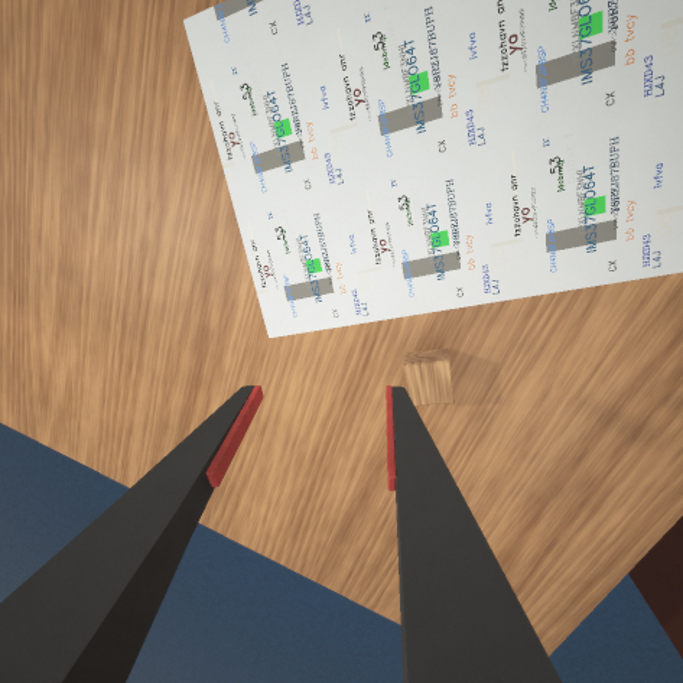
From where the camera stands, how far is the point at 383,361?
226 mm

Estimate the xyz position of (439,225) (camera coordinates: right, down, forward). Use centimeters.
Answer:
(6.5, -7.4, 19.3)

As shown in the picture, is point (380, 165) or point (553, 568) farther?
point (553, 568)

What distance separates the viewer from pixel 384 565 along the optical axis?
27.4cm

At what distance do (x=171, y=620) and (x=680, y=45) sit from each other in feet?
8.505

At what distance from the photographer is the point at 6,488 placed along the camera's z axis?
1.851 m

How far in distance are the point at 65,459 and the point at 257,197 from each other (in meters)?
2.045

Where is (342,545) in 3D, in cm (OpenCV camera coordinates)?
(0.5, 18.6, 28.1)

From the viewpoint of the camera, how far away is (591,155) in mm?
161

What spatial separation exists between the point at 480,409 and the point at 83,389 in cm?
36.1

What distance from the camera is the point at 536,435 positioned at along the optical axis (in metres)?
0.208

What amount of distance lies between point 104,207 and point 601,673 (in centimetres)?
207.9

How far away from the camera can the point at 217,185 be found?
22.9 centimetres

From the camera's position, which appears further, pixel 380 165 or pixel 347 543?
pixel 347 543

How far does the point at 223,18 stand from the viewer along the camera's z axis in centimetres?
20.0

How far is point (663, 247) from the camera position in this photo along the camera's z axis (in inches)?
6.34
